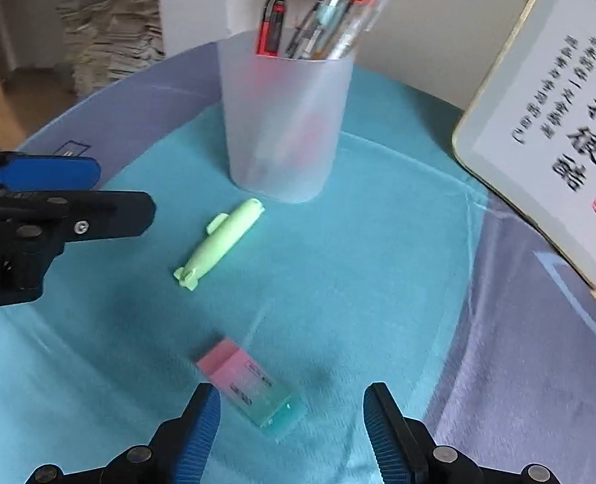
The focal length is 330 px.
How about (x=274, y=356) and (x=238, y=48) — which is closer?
(x=274, y=356)

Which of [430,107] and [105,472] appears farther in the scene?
[430,107]

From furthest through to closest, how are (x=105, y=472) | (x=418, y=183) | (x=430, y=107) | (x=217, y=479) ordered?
(x=430, y=107) → (x=418, y=183) → (x=217, y=479) → (x=105, y=472)

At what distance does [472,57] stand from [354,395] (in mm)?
571

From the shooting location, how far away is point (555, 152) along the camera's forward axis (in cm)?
20.1

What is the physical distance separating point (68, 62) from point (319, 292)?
5.973 ft

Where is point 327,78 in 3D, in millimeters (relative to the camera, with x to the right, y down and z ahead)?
(14, -82, 152)

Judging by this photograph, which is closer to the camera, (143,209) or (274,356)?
(143,209)

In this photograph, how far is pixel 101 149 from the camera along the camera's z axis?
24.8 centimetres

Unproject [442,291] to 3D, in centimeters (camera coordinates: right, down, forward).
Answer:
(8.2, 2.6, 17.7)

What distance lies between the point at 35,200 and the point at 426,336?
178 millimetres

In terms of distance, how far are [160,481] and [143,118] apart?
0.305 m

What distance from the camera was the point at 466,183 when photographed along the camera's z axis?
0.806ft

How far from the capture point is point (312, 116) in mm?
167

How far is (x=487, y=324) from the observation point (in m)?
0.165

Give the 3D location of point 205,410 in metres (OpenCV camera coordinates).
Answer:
(-0.029, 0.051, 0.091)

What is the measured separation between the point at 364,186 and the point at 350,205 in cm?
2.3

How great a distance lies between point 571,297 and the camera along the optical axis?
184mm

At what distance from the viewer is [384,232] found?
0.201m

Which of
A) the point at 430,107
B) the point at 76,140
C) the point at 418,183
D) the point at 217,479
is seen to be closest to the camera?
the point at 217,479

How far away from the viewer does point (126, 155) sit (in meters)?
0.241

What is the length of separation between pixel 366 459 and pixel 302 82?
174 mm

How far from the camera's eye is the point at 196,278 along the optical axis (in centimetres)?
16.4
